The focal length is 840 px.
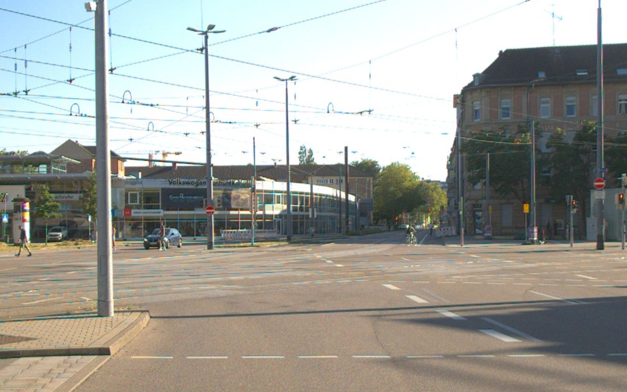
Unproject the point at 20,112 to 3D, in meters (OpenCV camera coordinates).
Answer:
(-10.01, -2.73, 28.23)

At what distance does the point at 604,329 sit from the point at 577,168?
71106mm

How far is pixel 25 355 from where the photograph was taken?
31.9 ft

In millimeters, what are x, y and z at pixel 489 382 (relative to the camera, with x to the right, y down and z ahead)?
(1835, 1860, 8859)

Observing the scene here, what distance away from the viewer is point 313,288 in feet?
68.4

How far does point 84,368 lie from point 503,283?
1616cm

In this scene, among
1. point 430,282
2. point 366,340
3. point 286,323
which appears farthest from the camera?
point 430,282

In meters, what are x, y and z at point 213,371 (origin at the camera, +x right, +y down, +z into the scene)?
(-1.09, 1.84, 9.12)

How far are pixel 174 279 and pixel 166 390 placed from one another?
55.7 feet

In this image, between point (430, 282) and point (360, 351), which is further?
point (430, 282)

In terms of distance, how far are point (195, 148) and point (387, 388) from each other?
4343 centimetres

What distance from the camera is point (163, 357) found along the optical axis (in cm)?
1002

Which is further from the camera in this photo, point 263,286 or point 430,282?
point 430,282

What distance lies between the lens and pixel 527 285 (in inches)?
907

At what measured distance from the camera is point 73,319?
503 inches

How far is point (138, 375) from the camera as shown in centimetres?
862

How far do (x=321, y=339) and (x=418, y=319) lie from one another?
11.0 ft

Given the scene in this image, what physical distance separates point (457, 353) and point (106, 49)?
7.14 m

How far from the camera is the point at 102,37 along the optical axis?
44.1 feet

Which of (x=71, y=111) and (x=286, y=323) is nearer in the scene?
(x=286, y=323)

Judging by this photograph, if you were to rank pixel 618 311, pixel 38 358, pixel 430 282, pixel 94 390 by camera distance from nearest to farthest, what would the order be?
pixel 94 390
pixel 38 358
pixel 618 311
pixel 430 282

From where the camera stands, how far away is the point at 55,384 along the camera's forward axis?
26.3 ft

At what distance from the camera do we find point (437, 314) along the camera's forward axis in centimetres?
1590
